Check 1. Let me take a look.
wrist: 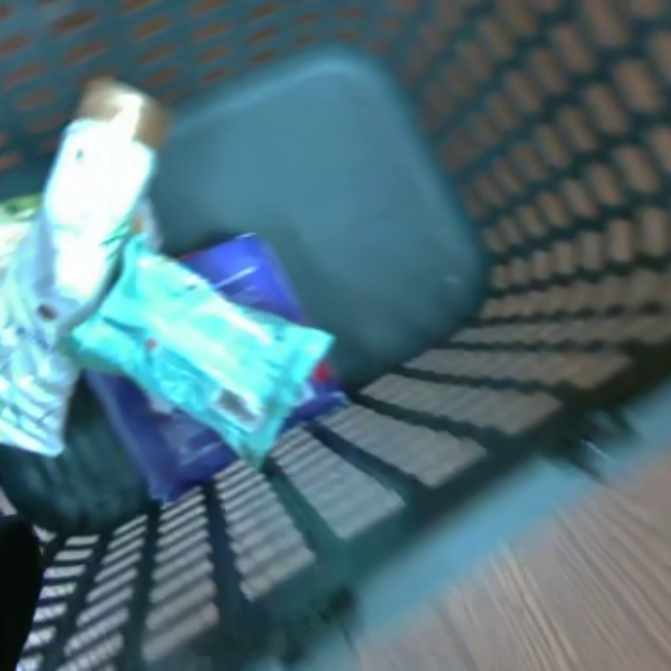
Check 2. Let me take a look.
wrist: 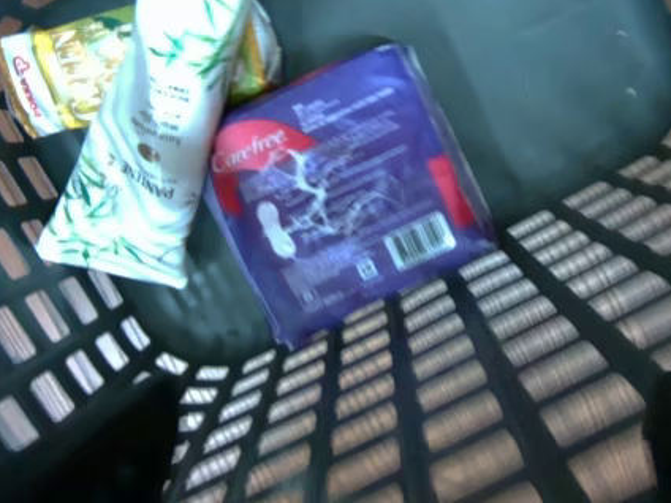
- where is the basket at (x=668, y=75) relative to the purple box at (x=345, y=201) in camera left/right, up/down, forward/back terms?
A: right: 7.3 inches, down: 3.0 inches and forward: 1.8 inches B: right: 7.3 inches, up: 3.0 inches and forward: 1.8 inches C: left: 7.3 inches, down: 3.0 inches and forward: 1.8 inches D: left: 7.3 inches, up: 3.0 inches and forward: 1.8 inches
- B
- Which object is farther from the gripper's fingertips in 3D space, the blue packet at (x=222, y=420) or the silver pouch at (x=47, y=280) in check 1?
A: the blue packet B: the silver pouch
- B
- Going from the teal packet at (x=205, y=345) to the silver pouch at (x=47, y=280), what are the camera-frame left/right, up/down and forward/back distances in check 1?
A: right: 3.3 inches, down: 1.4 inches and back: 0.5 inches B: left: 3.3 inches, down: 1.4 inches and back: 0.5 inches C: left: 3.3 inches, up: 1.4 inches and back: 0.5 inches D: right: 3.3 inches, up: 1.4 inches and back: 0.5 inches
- C
